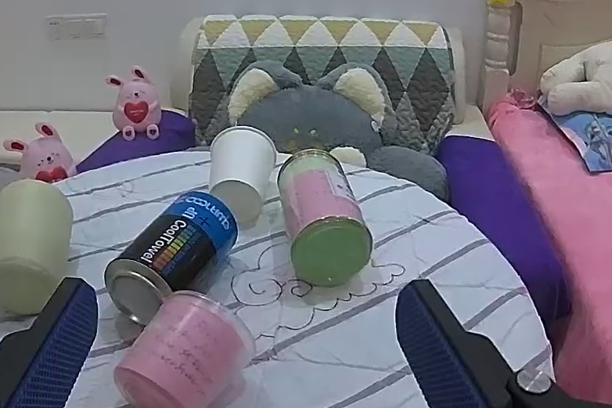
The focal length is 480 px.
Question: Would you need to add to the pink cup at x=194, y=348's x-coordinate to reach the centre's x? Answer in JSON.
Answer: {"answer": "yes"}

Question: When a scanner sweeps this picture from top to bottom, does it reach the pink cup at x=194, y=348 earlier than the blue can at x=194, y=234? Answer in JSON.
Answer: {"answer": "no"}

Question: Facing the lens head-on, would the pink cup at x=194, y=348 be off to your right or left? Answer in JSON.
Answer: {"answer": "right"}

